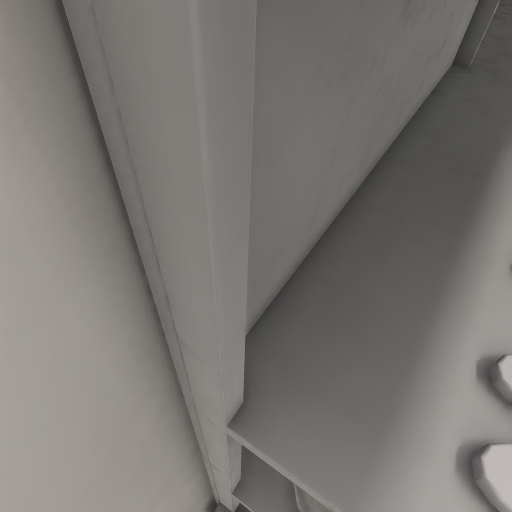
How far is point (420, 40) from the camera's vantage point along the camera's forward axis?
508 millimetres

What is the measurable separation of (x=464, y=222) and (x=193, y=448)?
521mm

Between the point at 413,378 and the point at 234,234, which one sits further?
the point at 413,378

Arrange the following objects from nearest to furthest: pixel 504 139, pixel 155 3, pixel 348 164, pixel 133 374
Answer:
pixel 155 3, pixel 133 374, pixel 348 164, pixel 504 139

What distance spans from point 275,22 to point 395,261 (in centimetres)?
38.0

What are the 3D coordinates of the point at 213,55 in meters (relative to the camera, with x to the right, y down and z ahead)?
(-0.012, -0.057, 0.106)

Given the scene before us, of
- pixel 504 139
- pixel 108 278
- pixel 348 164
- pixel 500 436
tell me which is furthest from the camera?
pixel 504 139

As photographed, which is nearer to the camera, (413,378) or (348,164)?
(413,378)

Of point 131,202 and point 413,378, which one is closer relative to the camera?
point 131,202

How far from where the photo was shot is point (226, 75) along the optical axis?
115 mm

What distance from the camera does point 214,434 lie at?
0.416 m

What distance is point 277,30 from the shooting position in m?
0.200

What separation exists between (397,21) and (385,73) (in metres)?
0.059

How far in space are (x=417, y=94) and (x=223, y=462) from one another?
700 mm

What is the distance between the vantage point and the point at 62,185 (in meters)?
0.153

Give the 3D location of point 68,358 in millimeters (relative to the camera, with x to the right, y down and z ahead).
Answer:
(-104, 57, 206)

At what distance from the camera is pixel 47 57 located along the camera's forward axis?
0.413 feet

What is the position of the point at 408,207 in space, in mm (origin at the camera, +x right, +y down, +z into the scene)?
(237, -75, 576)

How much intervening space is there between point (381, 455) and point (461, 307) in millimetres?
215

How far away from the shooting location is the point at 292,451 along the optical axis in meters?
0.348

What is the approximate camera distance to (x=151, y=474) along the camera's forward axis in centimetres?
42.5

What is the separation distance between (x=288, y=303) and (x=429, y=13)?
0.417 m

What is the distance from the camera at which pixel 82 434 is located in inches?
10.07
